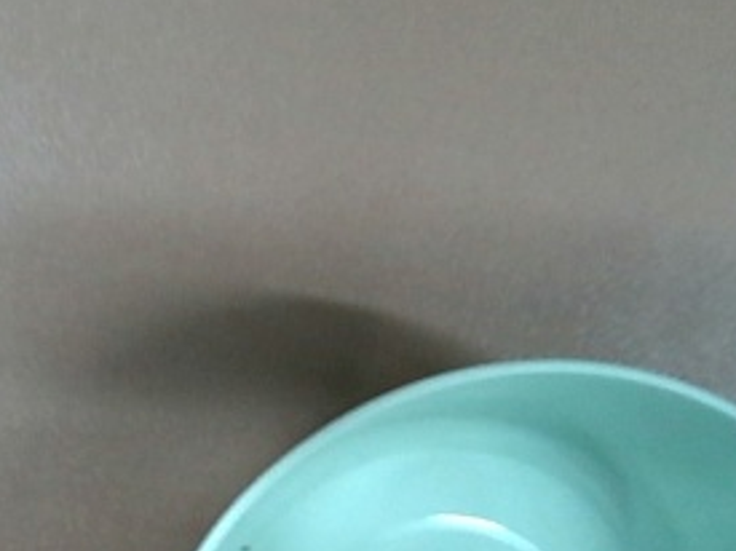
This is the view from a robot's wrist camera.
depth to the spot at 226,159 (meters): 0.178
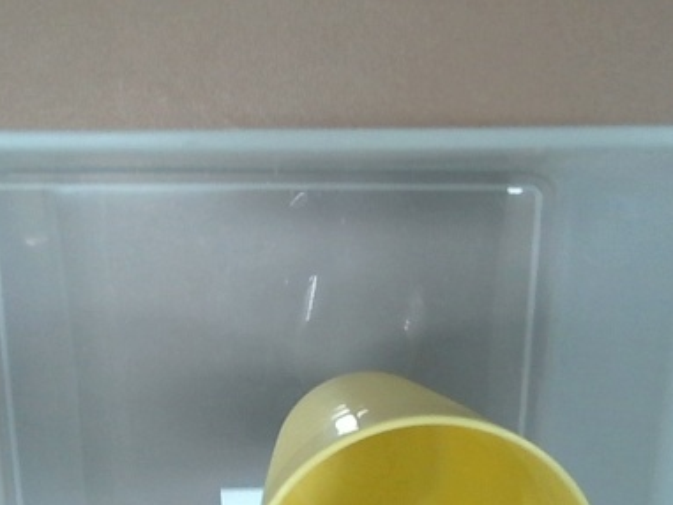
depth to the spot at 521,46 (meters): 0.256
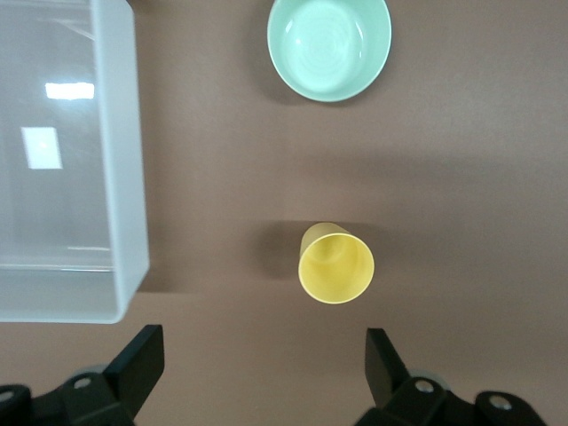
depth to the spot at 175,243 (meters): 0.419
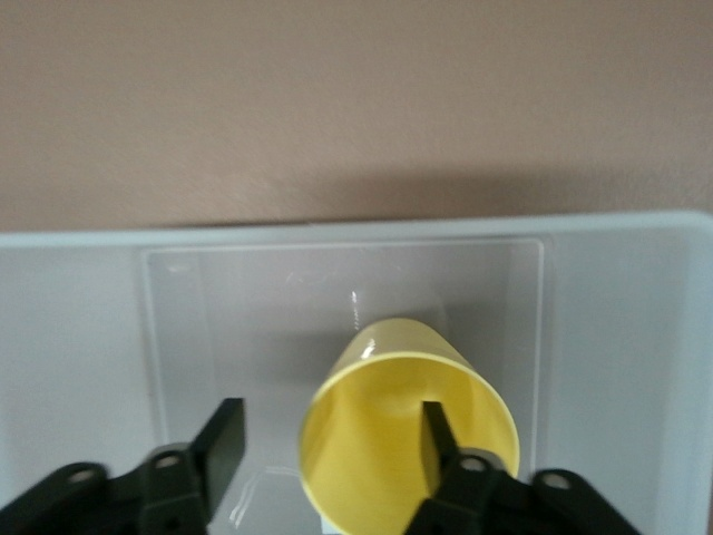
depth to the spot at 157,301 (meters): 0.233
